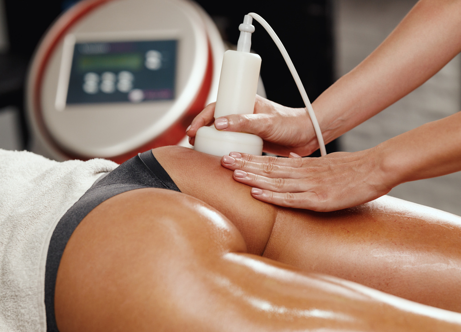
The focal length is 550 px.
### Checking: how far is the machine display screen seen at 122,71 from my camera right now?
I'd say 0.899 metres.

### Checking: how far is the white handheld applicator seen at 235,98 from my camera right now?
I'd say 0.566 metres.

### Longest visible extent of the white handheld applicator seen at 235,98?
It's about 0.144 metres long.

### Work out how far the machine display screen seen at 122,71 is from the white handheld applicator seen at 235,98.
Estimated: 0.388 metres.

